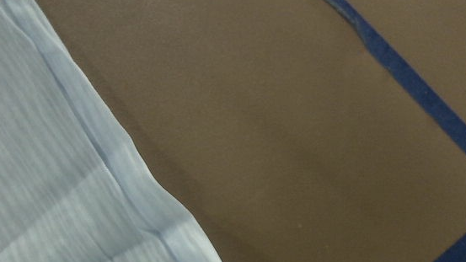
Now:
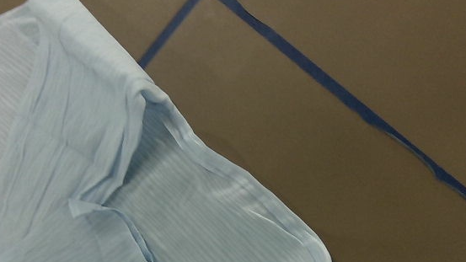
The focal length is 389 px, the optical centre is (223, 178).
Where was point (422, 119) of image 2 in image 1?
out of view
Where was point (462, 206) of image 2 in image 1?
[344, 35]
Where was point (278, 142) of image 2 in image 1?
out of view
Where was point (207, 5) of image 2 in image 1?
out of view
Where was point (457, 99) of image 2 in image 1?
out of view
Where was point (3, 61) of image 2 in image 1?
out of view
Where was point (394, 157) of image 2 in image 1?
out of view
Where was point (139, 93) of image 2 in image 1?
out of view
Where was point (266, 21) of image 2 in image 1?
out of view
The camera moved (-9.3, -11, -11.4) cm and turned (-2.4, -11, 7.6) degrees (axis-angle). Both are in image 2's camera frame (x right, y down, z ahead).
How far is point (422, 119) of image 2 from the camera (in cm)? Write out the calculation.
Same point in image 1: out of view, so can't triangulate
Estimated depth ≈ 30.2 cm
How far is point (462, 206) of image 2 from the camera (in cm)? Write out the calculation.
Same point in image 1: (344, 35)
Lens distortion: small
Corrected for the turn = (344, 35) rotated by (2.4, 11, -7.6) degrees = (411, -18)
Parallax in y = -18 − 206 = -224 px
Pixels from centre = -18 − 178 = -196 px
Depth = (focal length × move down − pixels from centre × move ahead) / parallax = (389 × (-11) − (-196) × (-11.4)) / (-224) = (-4279 − 2234.4) / (-224) = -6513.4 / (-224) = 29.1 cm
